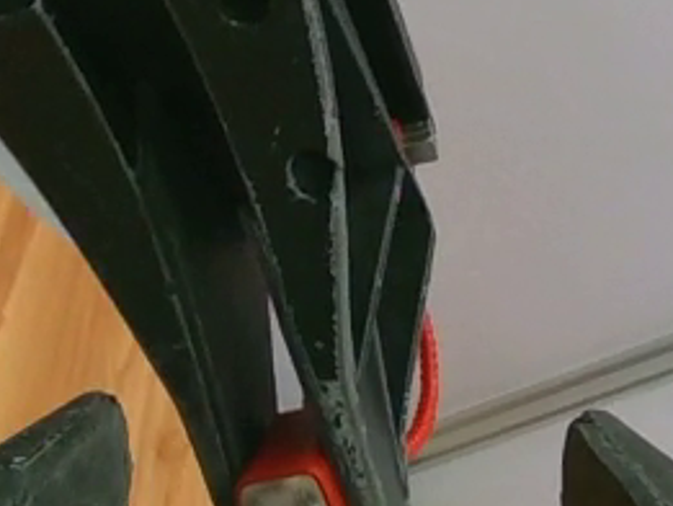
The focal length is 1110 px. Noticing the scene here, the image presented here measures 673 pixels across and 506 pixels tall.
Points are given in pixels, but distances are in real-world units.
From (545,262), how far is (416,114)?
69.5 cm

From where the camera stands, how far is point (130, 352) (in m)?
0.822

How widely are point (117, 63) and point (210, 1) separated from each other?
3.3 cm

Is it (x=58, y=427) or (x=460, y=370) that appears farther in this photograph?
(x=460, y=370)

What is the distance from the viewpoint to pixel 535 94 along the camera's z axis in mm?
793

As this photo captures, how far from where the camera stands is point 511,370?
1001mm

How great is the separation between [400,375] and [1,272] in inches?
22.04

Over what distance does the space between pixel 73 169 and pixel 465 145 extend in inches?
25.89

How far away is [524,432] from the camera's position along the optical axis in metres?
1.026

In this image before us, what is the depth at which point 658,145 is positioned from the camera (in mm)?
823

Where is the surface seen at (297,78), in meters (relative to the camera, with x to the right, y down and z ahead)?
(-0.006, -0.027, 0.175)

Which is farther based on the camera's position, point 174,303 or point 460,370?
point 460,370

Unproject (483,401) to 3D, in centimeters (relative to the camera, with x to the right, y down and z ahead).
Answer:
(13.9, 14.0, 103.1)

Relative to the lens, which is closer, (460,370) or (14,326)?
(14,326)

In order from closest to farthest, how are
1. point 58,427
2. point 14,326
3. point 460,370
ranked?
point 58,427 < point 14,326 < point 460,370

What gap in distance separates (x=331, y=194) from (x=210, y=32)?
0.034 metres

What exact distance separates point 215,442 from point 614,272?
29.68 inches

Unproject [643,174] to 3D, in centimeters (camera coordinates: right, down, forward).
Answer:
(23.6, -6.0, 84.2)

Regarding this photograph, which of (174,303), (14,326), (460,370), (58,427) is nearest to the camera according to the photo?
(58,427)

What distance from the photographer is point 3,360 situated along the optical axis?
2.309ft

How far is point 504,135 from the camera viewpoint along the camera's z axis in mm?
818

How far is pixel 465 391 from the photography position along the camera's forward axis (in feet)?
3.349

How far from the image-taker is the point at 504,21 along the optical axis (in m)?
0.754
